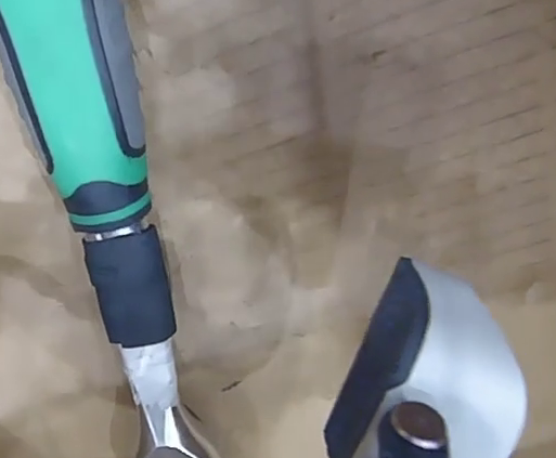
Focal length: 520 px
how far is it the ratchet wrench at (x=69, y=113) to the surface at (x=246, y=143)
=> Estimated: 5.0 centimetres.
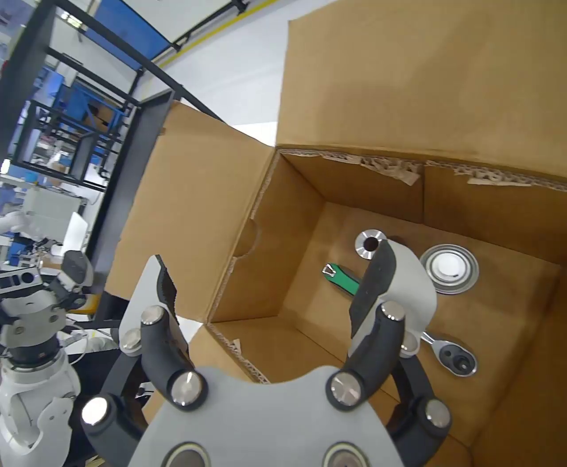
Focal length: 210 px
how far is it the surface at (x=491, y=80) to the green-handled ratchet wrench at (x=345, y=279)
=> Estimated: 25.1 centimetres.
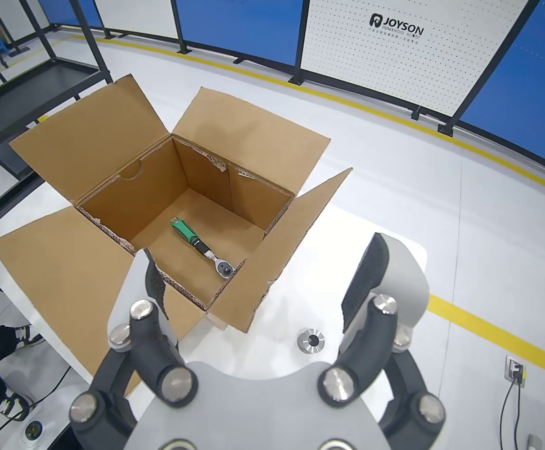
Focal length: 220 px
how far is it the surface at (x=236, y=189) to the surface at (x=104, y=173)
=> Estimated: 24.2 centimetres.
